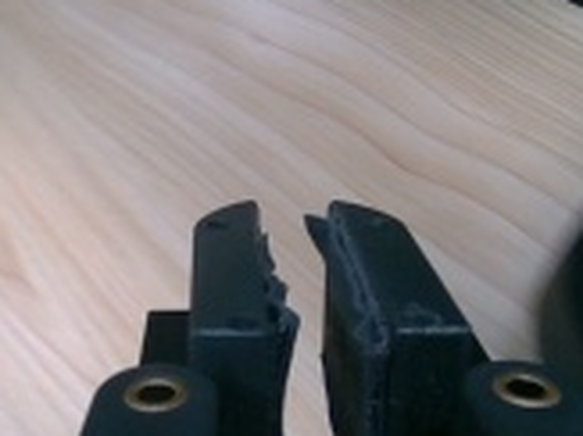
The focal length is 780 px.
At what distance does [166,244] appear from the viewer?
23.5 cm

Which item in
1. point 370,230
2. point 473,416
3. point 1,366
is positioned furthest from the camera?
point 1,366

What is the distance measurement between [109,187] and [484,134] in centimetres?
11.8

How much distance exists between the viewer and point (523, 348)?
0.211 metres

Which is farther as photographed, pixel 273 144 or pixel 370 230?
pixel 273 144

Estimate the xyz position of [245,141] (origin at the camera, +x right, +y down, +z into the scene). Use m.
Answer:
(-0.015, -0.025, 0.248)

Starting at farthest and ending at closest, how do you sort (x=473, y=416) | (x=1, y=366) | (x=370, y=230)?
1. (x=1, y=366)
2. (x=370, y=230)
3. (x=473, y=416)

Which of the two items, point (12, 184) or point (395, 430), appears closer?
point (395, 430)

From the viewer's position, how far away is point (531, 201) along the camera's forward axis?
0.753 ft

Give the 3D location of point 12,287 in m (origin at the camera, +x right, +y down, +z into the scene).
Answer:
(-0.086, 0.021, 0.233)

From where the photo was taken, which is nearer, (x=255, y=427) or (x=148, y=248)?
(x=255, y=427)

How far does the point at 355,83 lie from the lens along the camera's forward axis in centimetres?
25.4

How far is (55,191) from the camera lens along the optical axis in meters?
0.247

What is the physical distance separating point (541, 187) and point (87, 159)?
0.462 ft

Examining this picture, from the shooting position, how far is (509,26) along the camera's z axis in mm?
258

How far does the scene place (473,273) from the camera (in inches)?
8.73

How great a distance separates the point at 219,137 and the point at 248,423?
178 millimetres

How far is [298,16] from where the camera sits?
0.268 meters

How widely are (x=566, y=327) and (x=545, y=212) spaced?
1.98 inches

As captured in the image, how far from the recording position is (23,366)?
0.727 feet

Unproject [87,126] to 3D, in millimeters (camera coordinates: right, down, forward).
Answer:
(-69, -31, 257)

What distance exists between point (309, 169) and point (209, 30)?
0.067m
